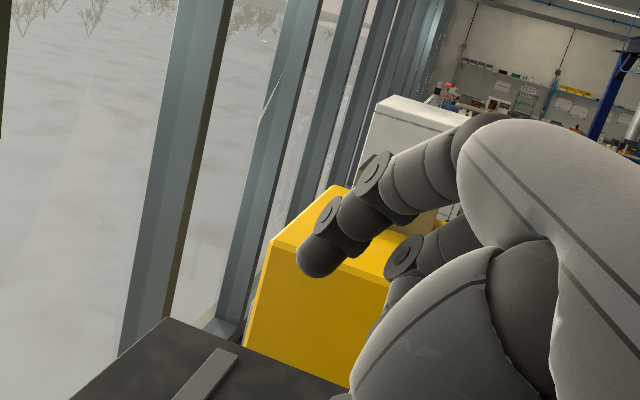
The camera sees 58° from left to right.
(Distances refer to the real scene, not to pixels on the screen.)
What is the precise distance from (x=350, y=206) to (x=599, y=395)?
12.0 centimetres

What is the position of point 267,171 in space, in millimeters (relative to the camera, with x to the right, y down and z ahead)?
(-279, -151, 3066)

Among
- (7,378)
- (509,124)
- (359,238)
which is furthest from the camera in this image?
(7,378)

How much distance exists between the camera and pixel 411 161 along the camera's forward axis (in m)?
0.154

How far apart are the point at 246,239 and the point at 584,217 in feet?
10.357

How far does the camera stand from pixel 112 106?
8856 mm

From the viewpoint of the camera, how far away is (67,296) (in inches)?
154.43

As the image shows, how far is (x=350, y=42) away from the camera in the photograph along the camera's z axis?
12.697ft

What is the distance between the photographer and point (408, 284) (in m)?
0.165

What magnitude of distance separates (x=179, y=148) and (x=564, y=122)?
1096.4 cm

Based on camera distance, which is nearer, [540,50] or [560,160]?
[560,160]

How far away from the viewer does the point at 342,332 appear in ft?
5.431

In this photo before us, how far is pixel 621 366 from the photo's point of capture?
0.063m

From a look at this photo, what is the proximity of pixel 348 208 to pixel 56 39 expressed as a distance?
14607 millimetres

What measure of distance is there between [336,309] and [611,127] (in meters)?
11.288

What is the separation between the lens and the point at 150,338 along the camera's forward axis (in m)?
0.679

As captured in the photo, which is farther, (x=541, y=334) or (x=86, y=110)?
(x=86, y=110)

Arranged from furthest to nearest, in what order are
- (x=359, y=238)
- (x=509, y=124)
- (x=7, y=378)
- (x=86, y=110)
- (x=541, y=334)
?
(x=86, y=110)
(x=7, y=378)
(x=359, y=238)
(x=509, y=124)
(x=541, y=334)

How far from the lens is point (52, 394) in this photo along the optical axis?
3.062 m

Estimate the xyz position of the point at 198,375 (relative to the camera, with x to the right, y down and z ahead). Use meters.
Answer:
(-0.133, 0.192, 0.630)

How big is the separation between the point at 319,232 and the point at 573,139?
0.325 ft

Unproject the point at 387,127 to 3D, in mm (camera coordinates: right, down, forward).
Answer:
(452, -485, 3859)

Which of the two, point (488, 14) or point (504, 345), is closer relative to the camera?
point (504, 345)
